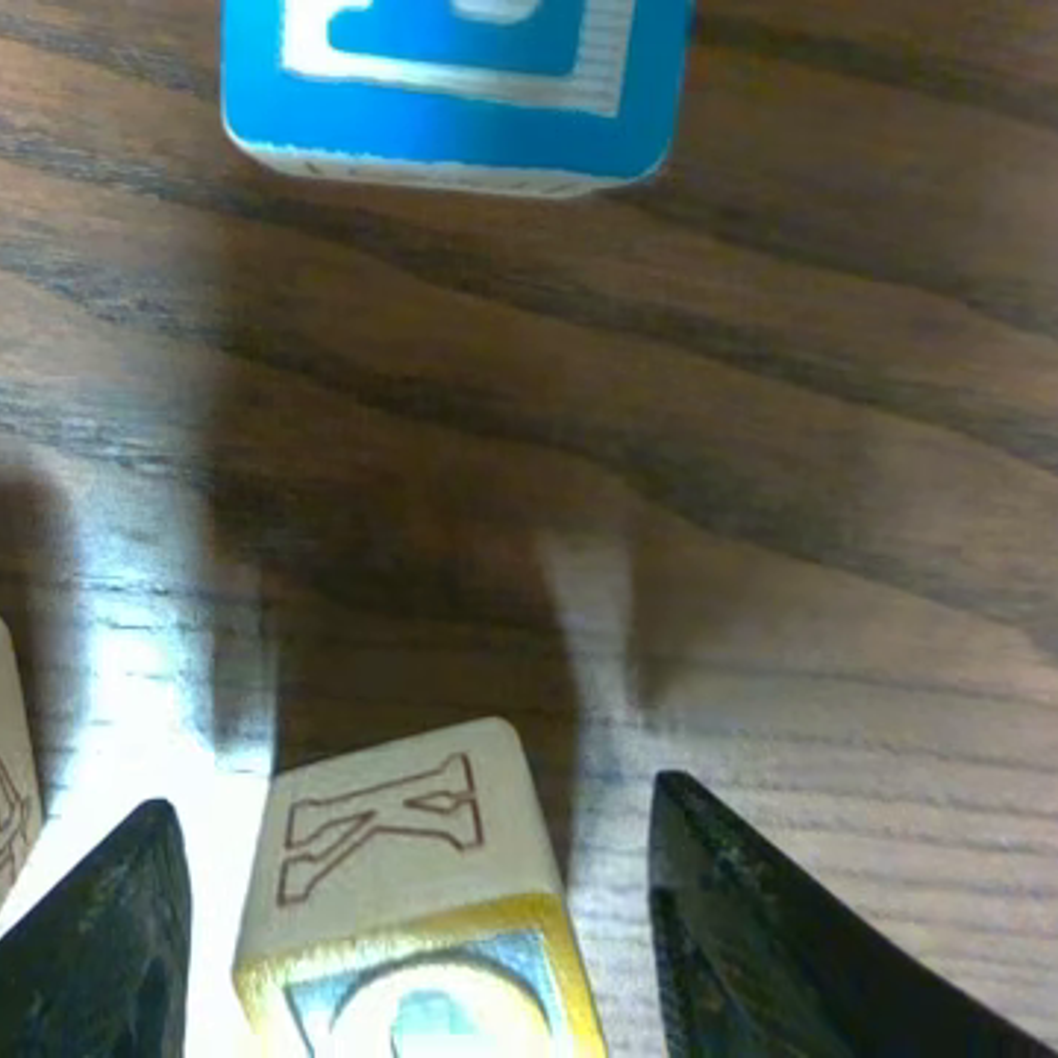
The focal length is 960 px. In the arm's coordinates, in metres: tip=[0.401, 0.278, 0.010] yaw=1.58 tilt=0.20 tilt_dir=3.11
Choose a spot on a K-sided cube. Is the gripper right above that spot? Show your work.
K-sided cube: at (401, 865)
Going straight down, the gripper lands at: (391, 874)
Gap right in the picture ~ 0.001 m
Gap up in the picture ~ 0.007 m
Picture right, in the arm's axes = (cos(yaw), sin(yaw)) = (cos(1.58), sin(1.58)) = (-0.009, 1.000)
Picture up, in the arm's axes = (-sin(yaw), cos(yaw)) = (-1.000, -0.009)
Move = gap right * picture right + gap up * picture up = 0.001 * (-0.009, 1.000) + 0.007 * (-1.000, -0.009) = (-0.007, 0.001) m
Goal = tip + move = (0.401, 0.278) + (-0.007, 0.001) = (0.394, 0.279) m
Distance to move = sqrt((-0.007)**2 + 0.001**2) = 0.007 m
Lined up (within 0.02 m)? 0.007 < 0.02, so yes
